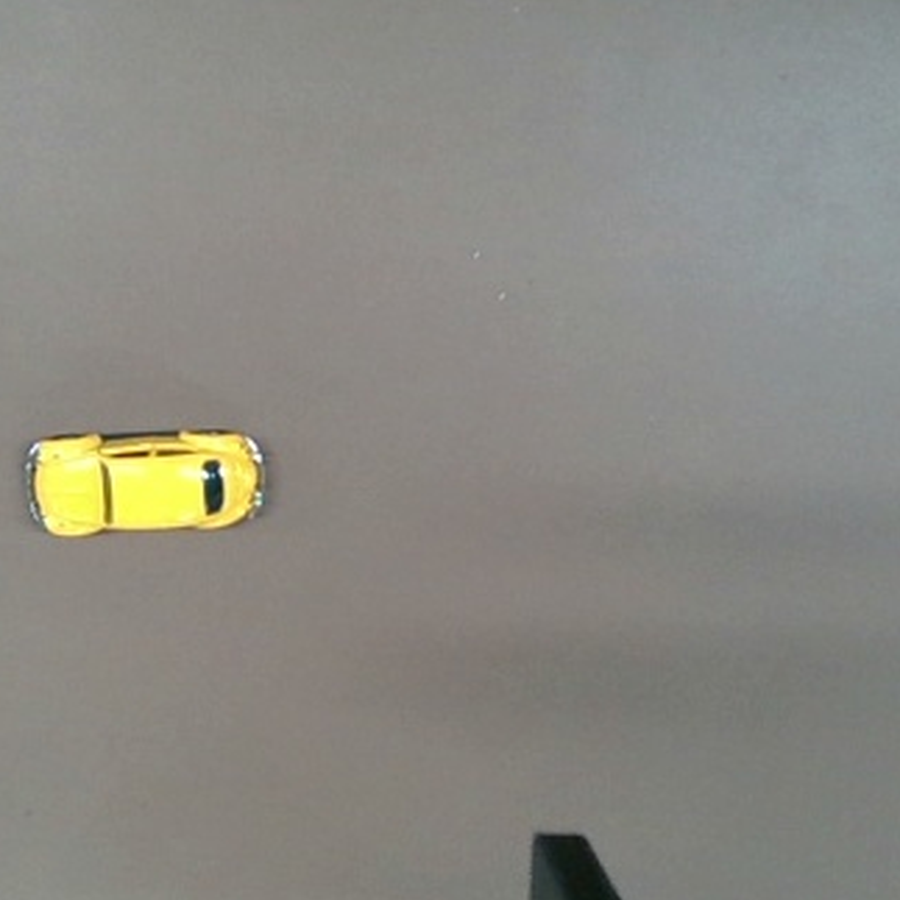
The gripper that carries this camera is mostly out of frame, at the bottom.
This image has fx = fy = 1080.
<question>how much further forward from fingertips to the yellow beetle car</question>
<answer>The yellow beetle car: 0.337 metres.</answer>
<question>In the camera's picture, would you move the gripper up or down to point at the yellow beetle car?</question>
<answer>Shift up.</answer>
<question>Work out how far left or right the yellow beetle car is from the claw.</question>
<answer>0.064 metres to the left or so.</answer>
